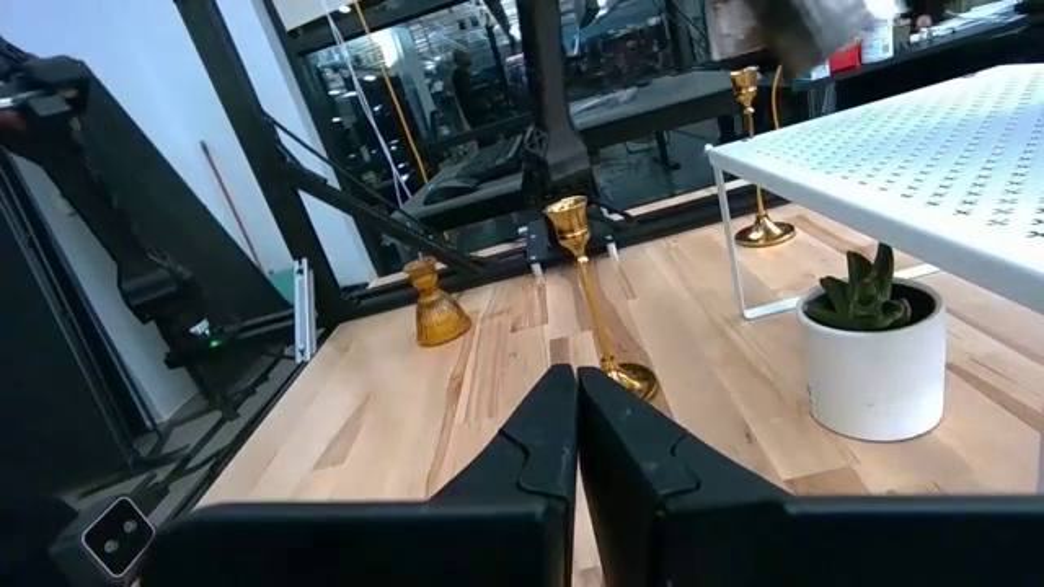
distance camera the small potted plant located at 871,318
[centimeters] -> 29.2 centimeters
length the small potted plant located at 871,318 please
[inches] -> 4.3 inches
